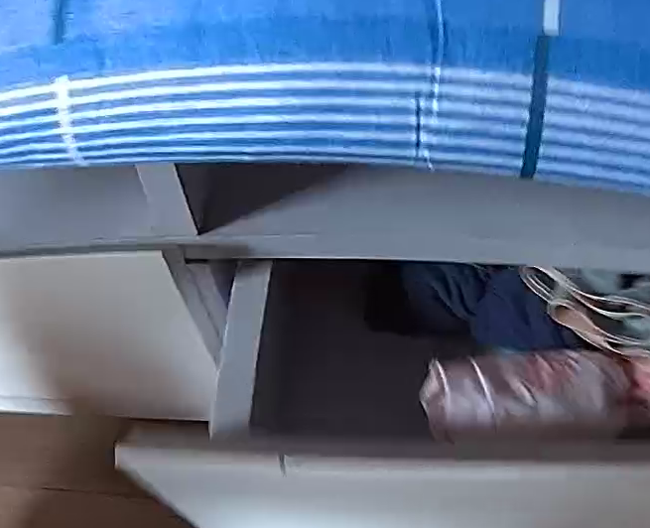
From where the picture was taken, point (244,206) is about 252 millimeters away.
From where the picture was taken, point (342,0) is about 113 millimeters away.
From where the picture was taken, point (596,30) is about 107 millimeters away.
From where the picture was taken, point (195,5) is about 117 millimeters away.
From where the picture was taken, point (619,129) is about 120 millimeters away.
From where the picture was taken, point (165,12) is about 118 millimeters away.
